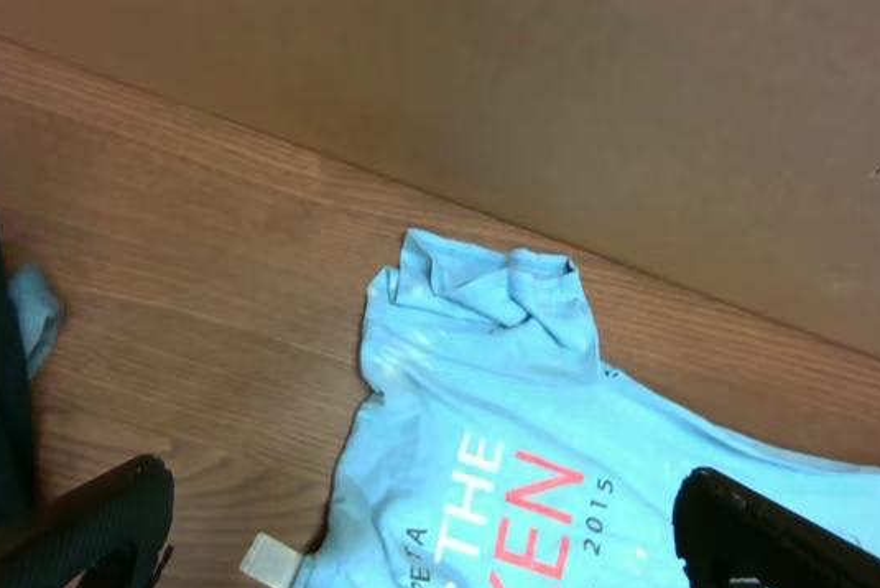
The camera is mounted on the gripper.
(1) How big is the gap between the gripper tips and the small white tag?
Solution: About 32.2 cm straight-line.
(2) is the gripper right of the blue cloth at pixel 37,303
Solution: yes
(3) How far to go forward till I'm level with the blue cloth at pixel 37,303?
Solution: Around 22.6 cm to go.
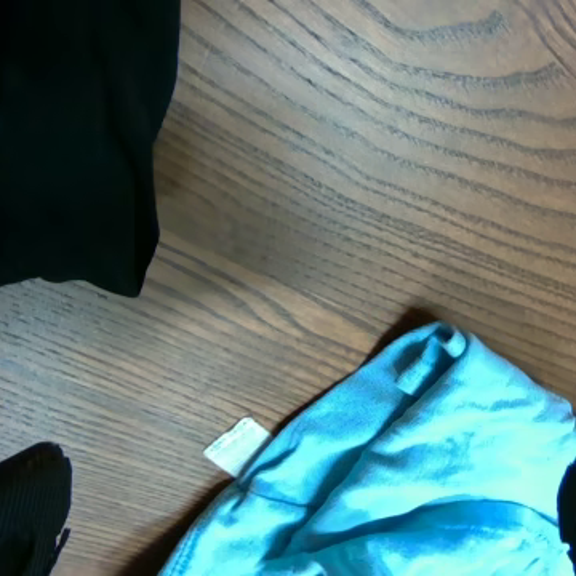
(4) How big is the gap between the gripper tips and the small white tag?
Solution: About 13.8 cm straight-line.
(5) is the gripper right of the blue cloth at pixel 400,485
Solution: no
(6) How far to go forward till I'm level with the blue cloth at pixel 400,485?
Solution: Around 8.7 cm to go.
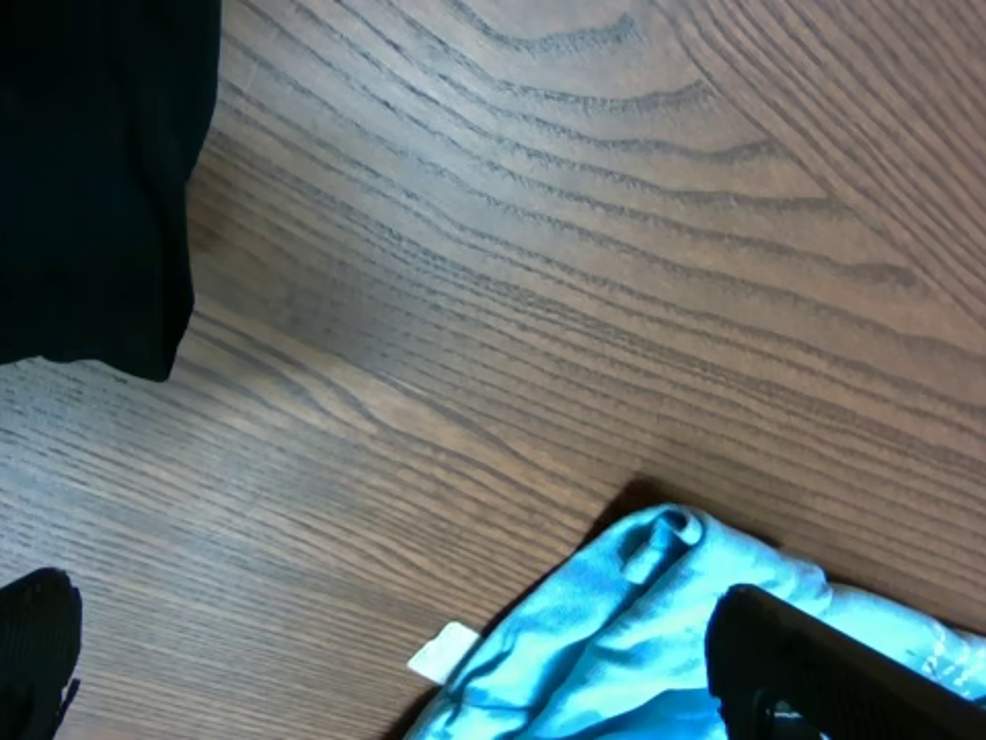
(7) How big is the gap between the gripper tips and the blue cloth at pixel 586,669?
Solution: About 19.0 cm straight-line.
(8) is the gripper right of the small white tag
Solution: no
(9) How far to go forward till I'm level with the small white tag?
Solution: Around 11.0 cm to go.
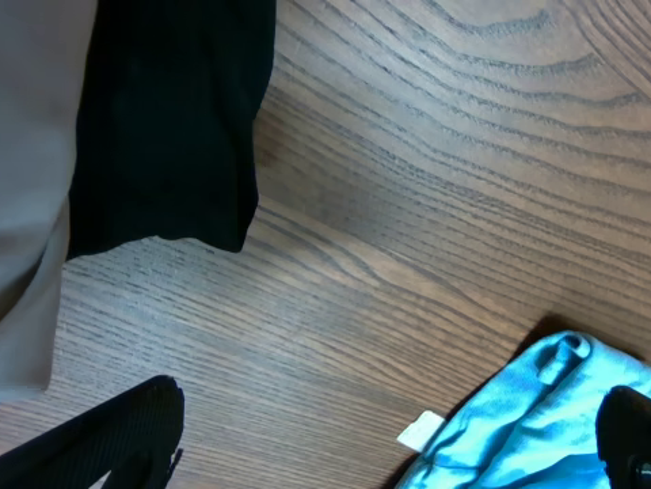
(10) How big is the gap between the gripper tips and the small white tag?
Solution: About 17.9 cm straight-line.
(11) is the gripper right of the dark cloth at pixel 179,53
Solution: yes
(12) How far to go forward till I'm level with the dark cloth at pixel 179,53?
Solution: Around 4.0 cm to go.
